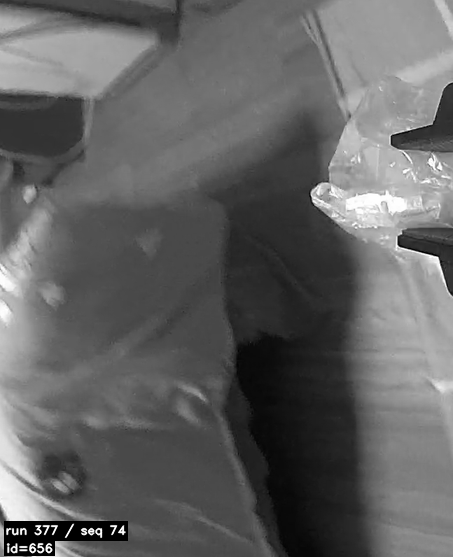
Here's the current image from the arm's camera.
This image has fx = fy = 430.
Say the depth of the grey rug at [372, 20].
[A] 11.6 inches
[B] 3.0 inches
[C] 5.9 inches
A
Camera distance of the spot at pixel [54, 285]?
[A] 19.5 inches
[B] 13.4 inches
A
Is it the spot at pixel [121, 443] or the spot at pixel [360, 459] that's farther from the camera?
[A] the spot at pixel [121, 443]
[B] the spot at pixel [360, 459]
B
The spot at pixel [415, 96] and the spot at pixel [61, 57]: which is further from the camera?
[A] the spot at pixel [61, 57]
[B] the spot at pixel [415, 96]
A
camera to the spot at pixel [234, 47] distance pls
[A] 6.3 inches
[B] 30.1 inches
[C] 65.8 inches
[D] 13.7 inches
B
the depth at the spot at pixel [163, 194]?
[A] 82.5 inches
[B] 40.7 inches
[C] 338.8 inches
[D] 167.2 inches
B
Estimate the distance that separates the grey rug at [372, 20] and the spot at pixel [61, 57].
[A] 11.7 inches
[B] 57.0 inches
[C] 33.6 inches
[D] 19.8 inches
C
